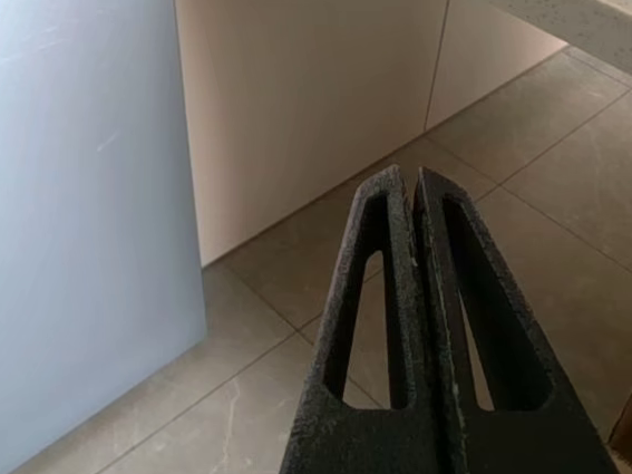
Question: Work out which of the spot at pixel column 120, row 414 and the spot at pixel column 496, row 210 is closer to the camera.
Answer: the spot at pixel column 120, row 414

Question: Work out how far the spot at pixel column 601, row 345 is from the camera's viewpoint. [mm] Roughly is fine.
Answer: 1191 millimetres

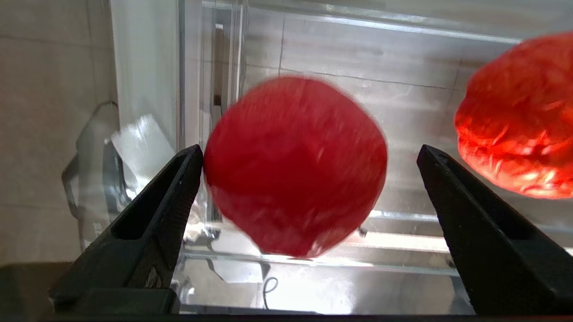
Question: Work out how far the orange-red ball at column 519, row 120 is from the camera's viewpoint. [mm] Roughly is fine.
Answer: 117 millimetres

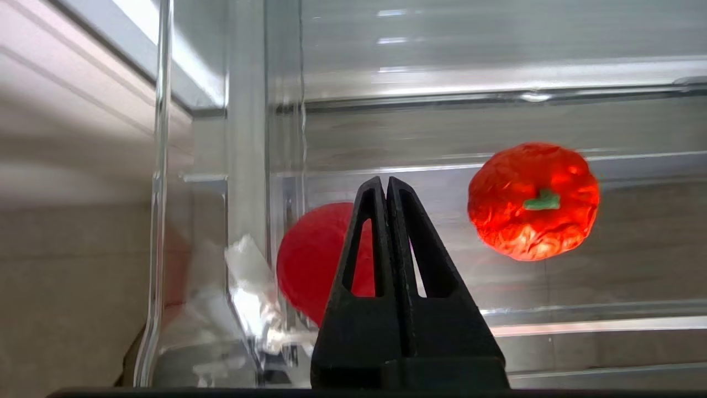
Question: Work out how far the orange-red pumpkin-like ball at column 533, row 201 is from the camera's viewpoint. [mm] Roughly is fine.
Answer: 199 millimetres

